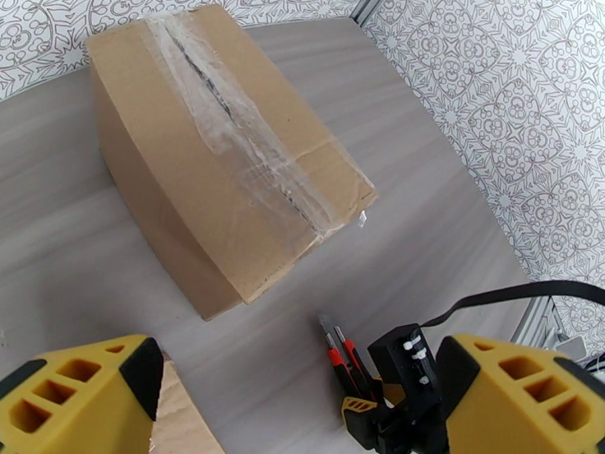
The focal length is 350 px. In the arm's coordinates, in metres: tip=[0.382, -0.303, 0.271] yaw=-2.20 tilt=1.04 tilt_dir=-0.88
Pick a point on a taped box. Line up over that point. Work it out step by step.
Taped box: at (233, 178)
Going straight down, the gripper lands at: (194, 360)
Error right in the image ≈ -0.006 m (measured in the arm's xy plane; from this camera angle, the point appears right of the landing spot)
Error up in the image ≈ 0.112 m
Image right, in the arm's axes = (cos(yaw), sin(yaw)) = (cos(-2.20), sin(-2.20)) = (-0.589, -0.808)
Image up, in the arm's axes = (-sin(yaw), cos(yaw)) = (0.808, -0.589)
Move = error right × image right + error up × image up = -0.006 × (-0.589, -0.808) + 0.112 × (0.808, -0.589) = (0.094, -0.061) m
Goal = tip + move = (0.382, -0.303) + (0.094, -0.061) = (0.476, -0.364) m
Length of the move = √(0.094² + (-0.061)²) = 0.112 m
Lined up before the move (within 0.02 m)? 0.112 ≥ 0.02, so no
